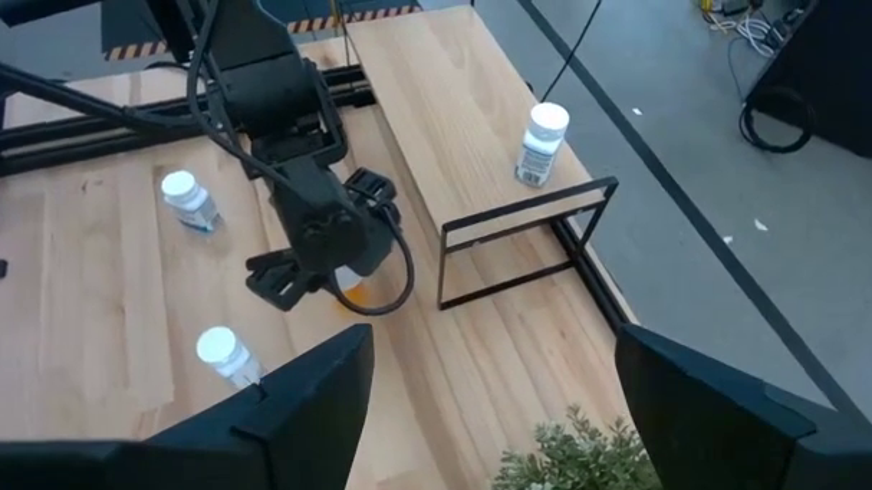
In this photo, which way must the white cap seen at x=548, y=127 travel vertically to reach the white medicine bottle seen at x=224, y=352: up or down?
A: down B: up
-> A
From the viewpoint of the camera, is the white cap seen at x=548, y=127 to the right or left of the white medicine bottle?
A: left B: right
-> B
